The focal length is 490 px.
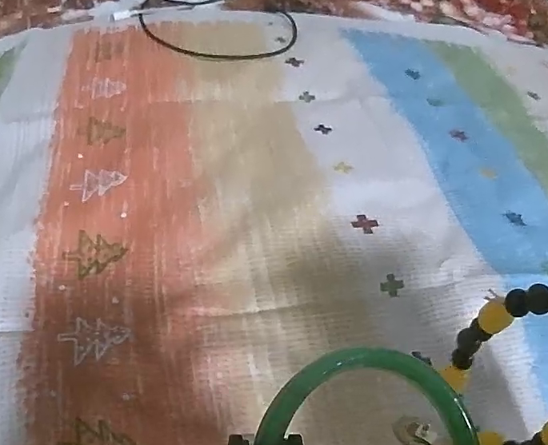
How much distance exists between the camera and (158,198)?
1.149 ft

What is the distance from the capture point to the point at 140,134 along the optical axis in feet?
1.304

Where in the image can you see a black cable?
(222, 57)

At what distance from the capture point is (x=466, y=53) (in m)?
0.619

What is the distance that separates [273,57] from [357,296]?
0.308m

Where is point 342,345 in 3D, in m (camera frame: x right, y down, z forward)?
(0.041, 0.073, 0.285)

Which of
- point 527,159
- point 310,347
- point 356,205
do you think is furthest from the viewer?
point 527,159

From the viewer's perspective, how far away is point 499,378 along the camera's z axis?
277mm

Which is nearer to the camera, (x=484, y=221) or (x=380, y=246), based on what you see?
(x=380, y=246)

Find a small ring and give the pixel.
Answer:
(415, 430)

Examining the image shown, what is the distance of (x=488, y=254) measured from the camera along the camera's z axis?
13.71 inches

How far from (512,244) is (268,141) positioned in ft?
0.703

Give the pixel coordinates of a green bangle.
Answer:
(451, 402)

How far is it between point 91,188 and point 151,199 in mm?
48

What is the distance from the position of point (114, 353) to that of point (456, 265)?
238 mm

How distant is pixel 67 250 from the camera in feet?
1.006

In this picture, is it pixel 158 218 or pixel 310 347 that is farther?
pixel 158 218

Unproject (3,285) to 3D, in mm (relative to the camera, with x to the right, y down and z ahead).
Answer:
(-173, 33, 280)

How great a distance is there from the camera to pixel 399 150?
0.425 m

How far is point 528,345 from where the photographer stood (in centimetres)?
29.6
